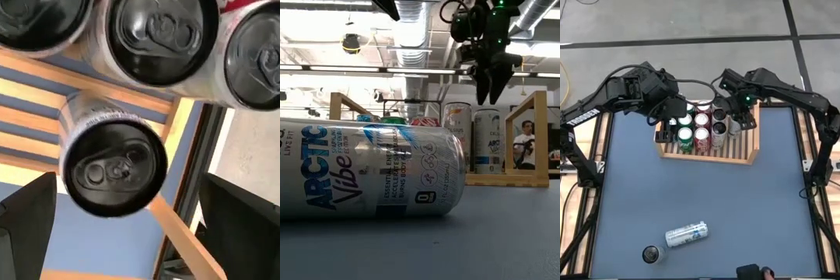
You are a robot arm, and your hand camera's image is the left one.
### How far is the black-topped can at x=115, y=165 from my fingertips? In cm, please. Number only.
1.4

